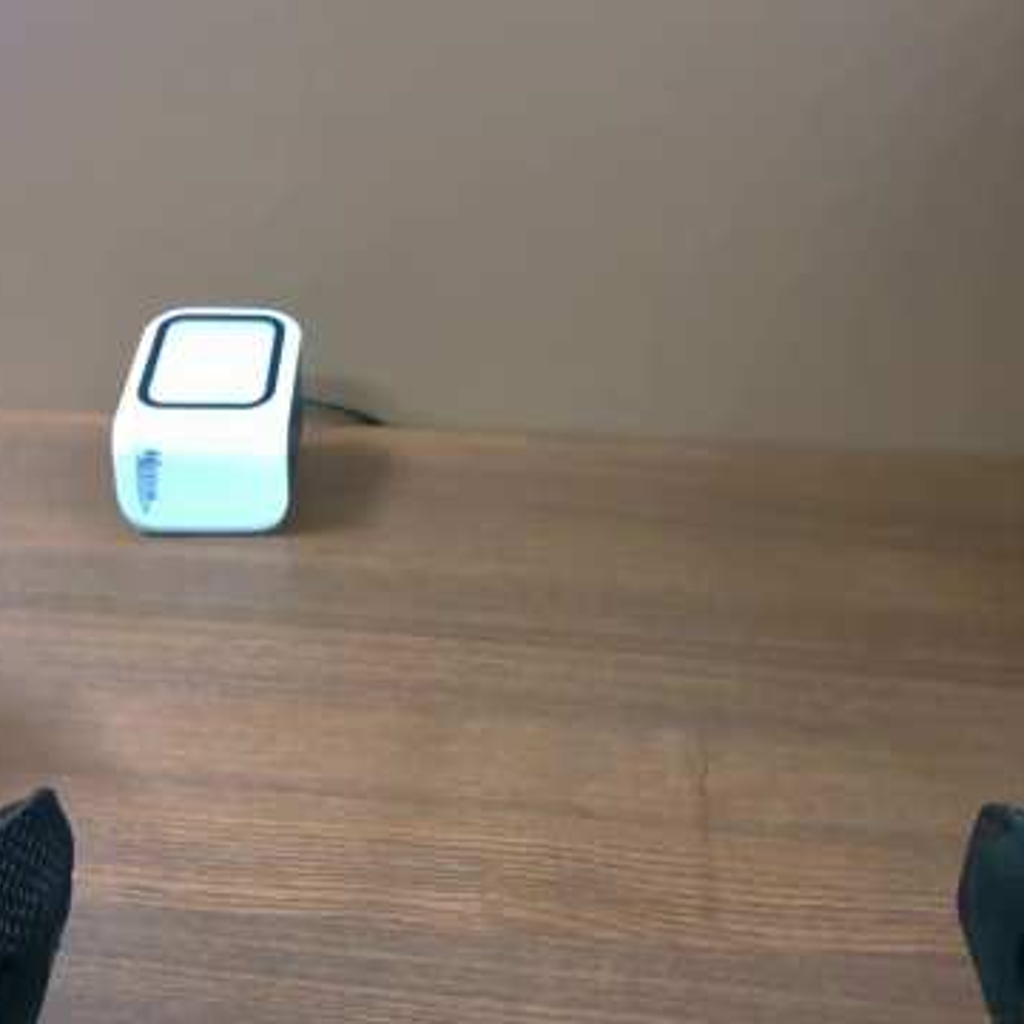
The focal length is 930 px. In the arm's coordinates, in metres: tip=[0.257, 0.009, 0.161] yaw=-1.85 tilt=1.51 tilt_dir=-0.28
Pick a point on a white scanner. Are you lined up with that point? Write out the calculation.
White scanner: pixel (206, 416)
Where the gripper would land if it went straight down: below the picture
Error right in the picture: about -0.159 m
Error up in the picture: about 0.375 m
Picture right, in the arm's axes = (cos(yaw), sin(yaw)) = (cos(-1.85), sin(-1.85)) = (-0.276, -0.961)
Picture up, in the arm's axes = (-sin(yaw), cos(yaw)) = (0.961, -0.276)
Move = error right * picture right + error up * picture up = -0.159 * (-0.276, -0.961) + 0.375 * (0.961, -0.276) = (0.404, 0.049) m
Target = tip + move = (0.257, 0.009) + (0.404, 0.049) = (0.661, 0.058) m
Length of the move = sqrt(0.404^2 + 0.049^2) = 0.407 m
Lined up (within 0.02 m)? 0.407 >= 0.02, so no
